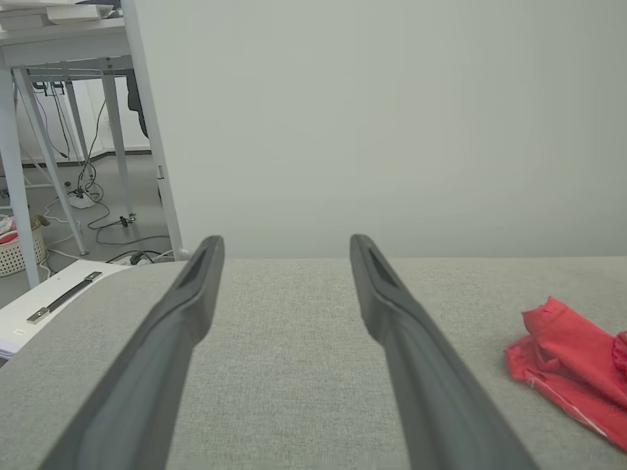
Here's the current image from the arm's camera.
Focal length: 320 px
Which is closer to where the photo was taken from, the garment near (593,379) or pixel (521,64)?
It looks like the garment near (593,379) is nearer.
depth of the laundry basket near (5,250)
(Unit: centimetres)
That's 101.6 cm.
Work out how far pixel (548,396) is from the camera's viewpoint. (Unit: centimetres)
About 27.1 cm.
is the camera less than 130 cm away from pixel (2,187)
no
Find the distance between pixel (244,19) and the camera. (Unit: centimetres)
Its depth is about 52.1 cm.
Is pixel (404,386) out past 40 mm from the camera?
yes
